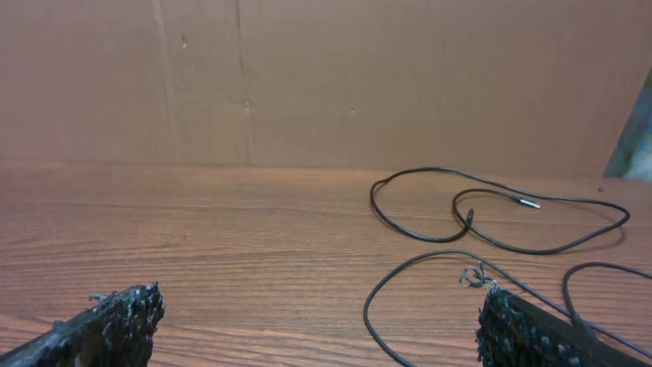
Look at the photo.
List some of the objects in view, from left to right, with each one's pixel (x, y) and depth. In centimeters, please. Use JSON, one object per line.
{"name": "brown cardboard panel", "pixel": [83, 81], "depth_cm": 59.3}
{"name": "brown cardboard panel", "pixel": [209, 107], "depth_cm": 60.0}
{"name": "brown cardboard panel", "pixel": [486, 86], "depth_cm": 55.4}

